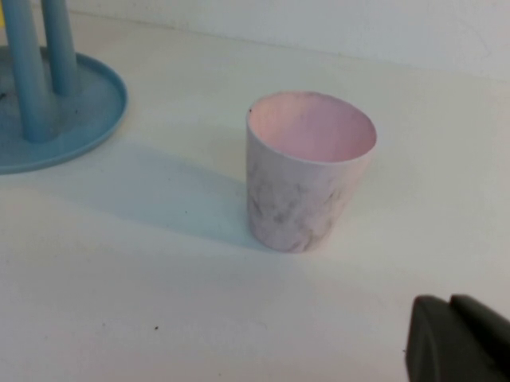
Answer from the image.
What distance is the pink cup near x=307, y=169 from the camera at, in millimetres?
253 millimetres

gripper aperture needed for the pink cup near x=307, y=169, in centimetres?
6.6 centimetres

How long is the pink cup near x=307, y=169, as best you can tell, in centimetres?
10.0 centimetres

